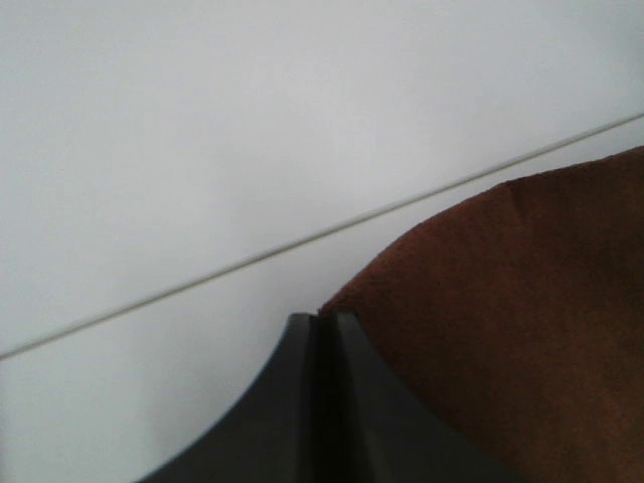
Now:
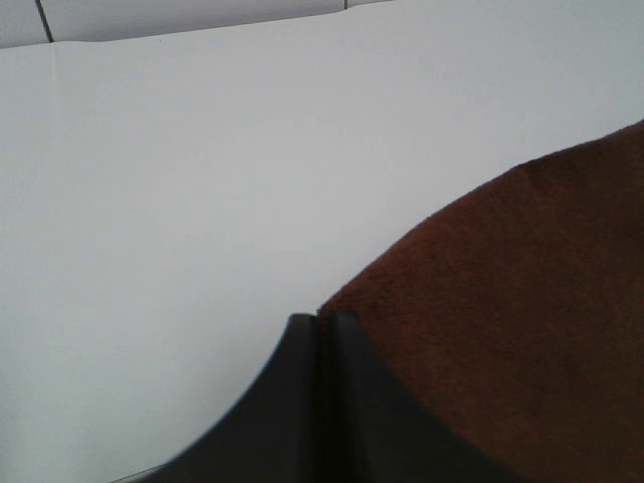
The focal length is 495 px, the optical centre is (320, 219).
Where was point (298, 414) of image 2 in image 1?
on the gripper
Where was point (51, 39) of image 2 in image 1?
out of view
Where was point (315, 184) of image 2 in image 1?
[245, 34]
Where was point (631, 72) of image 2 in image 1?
out of view
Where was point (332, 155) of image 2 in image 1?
out of view
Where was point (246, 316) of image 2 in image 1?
[177, 173]
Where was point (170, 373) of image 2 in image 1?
[113, 225]
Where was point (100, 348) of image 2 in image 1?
[49, 204]
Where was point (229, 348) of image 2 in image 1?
[163, 202]
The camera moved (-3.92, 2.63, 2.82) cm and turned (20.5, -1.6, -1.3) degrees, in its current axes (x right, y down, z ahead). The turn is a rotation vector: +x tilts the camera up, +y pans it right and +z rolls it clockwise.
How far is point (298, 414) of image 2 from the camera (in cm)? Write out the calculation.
Same point in image 1: it moves with the camera, so can't triangulate
Estimated depth ≈ 7.6 cm
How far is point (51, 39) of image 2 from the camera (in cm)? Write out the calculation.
Same point in image 1: out of view, so can't triangulate
Estimated depth ≈ 63.0 cm
